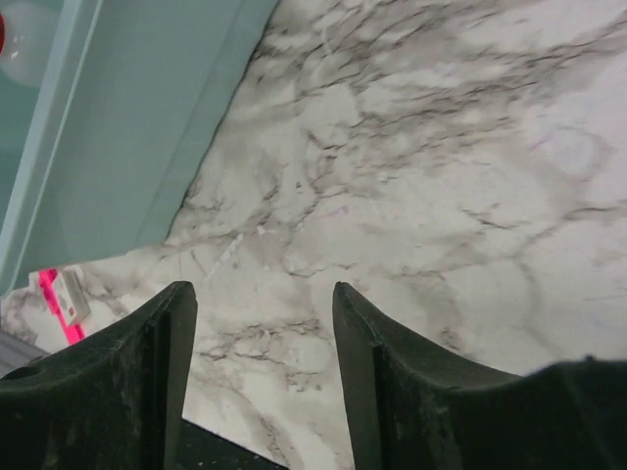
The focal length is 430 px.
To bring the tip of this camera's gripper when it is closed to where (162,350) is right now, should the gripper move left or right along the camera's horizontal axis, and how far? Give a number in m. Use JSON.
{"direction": "left", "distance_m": 0.020}

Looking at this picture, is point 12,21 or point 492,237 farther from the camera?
point 12,21

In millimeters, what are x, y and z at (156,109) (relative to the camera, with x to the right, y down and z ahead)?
(-99, -79, 259)

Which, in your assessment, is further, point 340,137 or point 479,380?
point 340,137

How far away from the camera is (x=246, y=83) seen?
31.5cm

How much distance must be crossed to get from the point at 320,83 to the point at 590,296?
194 millimetres

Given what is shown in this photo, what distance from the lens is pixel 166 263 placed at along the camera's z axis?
37.3 centimetres

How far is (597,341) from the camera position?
0.211 m

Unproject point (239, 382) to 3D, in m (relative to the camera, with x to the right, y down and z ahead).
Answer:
(-0.060, 0.118, 0.334)

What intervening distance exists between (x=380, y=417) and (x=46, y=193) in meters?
0.230

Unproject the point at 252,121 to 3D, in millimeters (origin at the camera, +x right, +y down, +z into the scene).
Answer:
(-46, -84, 314)

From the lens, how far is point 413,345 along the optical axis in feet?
0.298

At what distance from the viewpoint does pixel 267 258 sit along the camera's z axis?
31.3 cm

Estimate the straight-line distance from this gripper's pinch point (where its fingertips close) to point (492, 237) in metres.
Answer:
0.142

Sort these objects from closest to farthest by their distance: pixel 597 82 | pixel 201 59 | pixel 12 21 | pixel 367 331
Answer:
pixel 367 331 → pixel 597 82 → pixel 201 59 → pixel 12 21

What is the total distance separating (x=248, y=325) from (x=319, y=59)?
199 millimetres

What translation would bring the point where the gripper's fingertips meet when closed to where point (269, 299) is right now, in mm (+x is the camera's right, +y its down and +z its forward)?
(-15, 28, 166)

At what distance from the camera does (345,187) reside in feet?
0.908

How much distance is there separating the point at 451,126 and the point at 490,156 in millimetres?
27

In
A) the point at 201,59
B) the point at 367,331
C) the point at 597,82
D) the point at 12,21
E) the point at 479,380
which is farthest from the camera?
the point at 12,21

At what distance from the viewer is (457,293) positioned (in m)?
0.244

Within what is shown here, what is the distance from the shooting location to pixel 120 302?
0.415 metres

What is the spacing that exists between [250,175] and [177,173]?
0.057 metres

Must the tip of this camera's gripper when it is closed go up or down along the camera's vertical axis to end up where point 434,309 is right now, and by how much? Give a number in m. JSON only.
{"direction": "down", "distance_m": 0.023}

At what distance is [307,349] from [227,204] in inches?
4.97

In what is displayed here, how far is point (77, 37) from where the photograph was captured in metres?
0.190

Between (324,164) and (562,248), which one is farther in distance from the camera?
(324,164)
